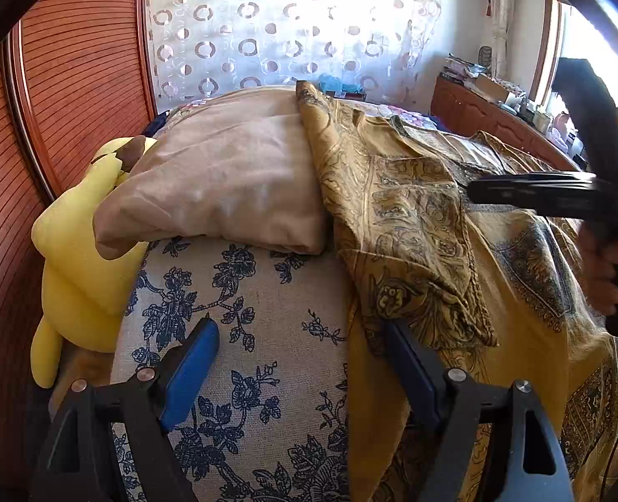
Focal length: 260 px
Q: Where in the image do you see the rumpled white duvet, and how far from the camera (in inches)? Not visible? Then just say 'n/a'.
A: n/a
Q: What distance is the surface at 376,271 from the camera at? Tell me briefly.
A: Roughly 5.0 inches from the viewpoint.
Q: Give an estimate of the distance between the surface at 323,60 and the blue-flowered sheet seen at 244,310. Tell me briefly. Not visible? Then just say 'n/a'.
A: Around 82.2 inches, point to point.
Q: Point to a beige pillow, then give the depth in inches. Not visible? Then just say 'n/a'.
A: 223,193, 5.1 inches
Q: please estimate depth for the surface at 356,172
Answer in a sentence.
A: That's 6.9 inches.
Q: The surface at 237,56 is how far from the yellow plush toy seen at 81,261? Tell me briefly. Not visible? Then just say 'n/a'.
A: 75.8 inches
